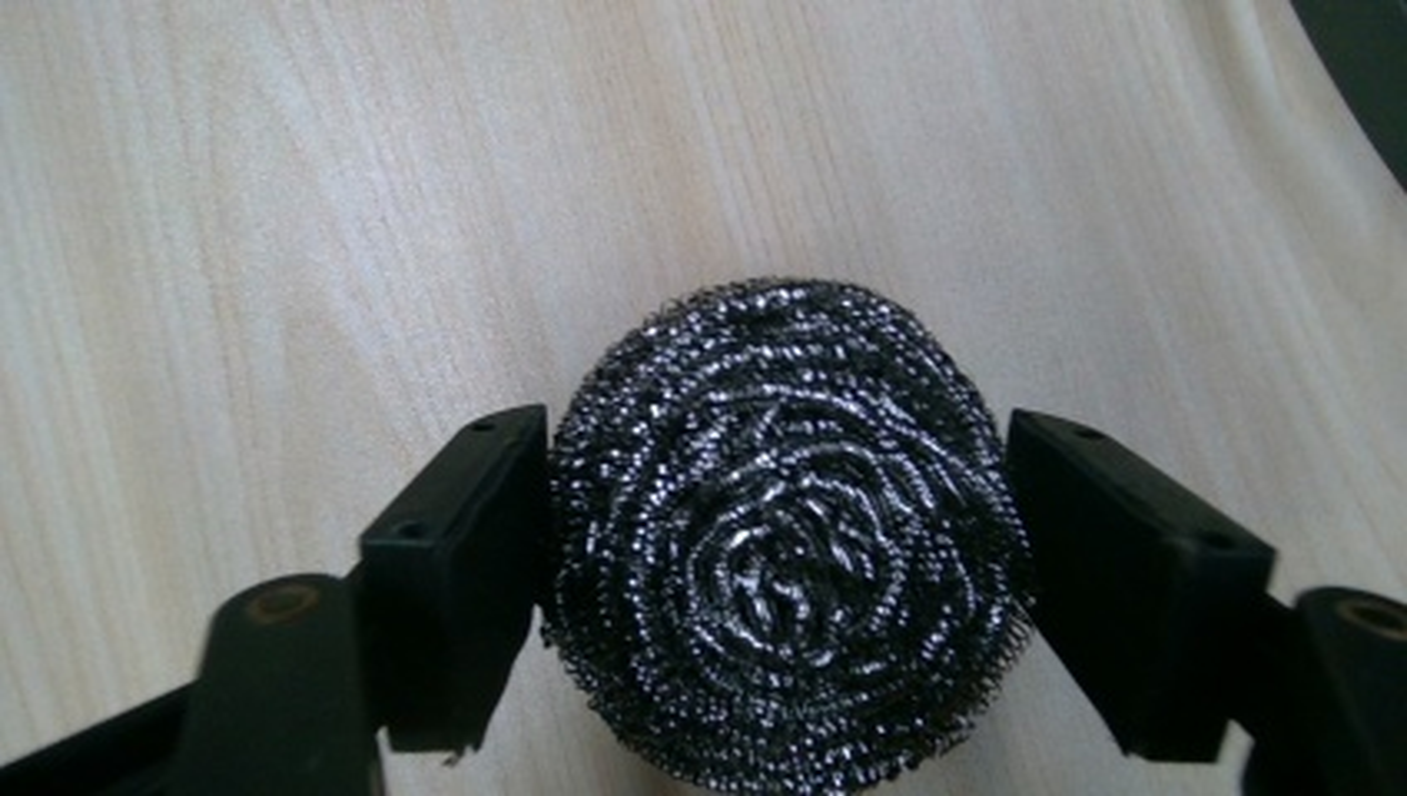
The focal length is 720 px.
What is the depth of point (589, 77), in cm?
11.6
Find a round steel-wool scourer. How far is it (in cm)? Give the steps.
Location: (788, 601)
Edges: (555, 535), (1023, 535)
Apparent size = 1023 - 555 = 468 px
True size ≈ 4.8 cm
Depth = focal length · true size / apparent size = 720 · 4.8 / 468 = 7.4 cm
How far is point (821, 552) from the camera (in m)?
0.07
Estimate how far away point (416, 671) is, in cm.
6.7
